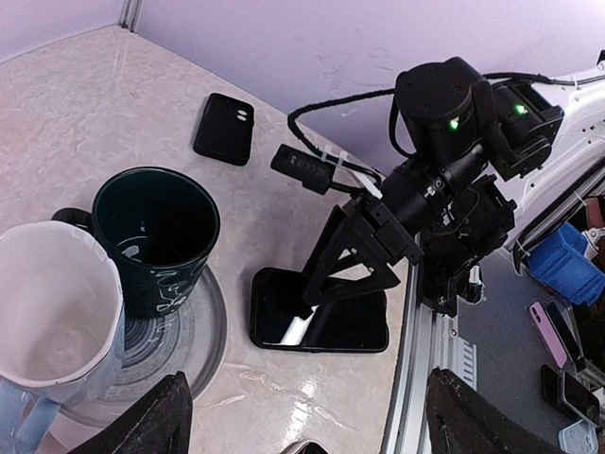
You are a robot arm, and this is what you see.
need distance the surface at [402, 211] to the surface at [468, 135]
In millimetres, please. 81
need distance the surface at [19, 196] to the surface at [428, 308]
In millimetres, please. 498
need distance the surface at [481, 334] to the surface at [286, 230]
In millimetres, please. 326
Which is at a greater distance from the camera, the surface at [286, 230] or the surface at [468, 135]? surface at [286, 230]
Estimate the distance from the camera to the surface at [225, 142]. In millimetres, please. 430
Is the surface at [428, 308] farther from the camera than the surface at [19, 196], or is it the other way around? surface at [428, 308]
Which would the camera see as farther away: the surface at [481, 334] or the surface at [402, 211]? surface at [481, 334]
